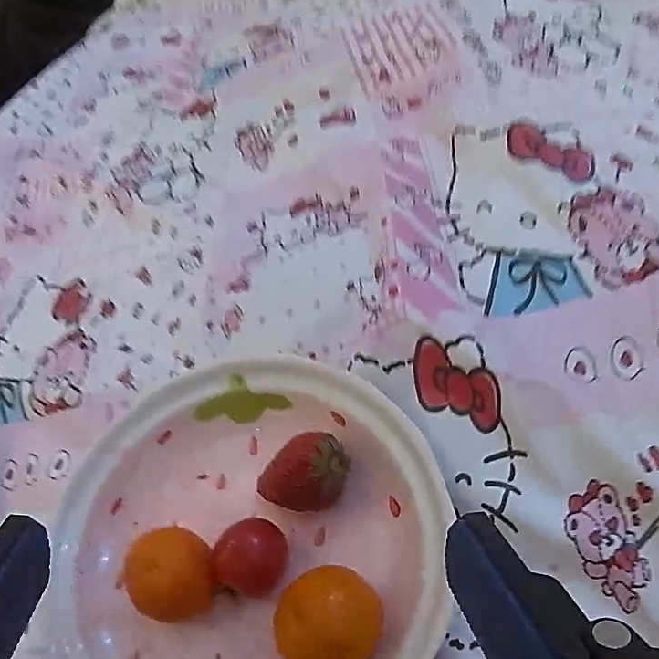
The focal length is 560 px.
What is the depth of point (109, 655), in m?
0.242
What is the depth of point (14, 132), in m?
0.501
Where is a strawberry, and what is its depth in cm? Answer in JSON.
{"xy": [307, 472], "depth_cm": 22.9}
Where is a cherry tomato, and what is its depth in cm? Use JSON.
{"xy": [251, 554], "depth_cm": 22.3}
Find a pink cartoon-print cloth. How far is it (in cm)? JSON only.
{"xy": [642, 163], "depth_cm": 22.5}
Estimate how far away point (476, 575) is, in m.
0.096
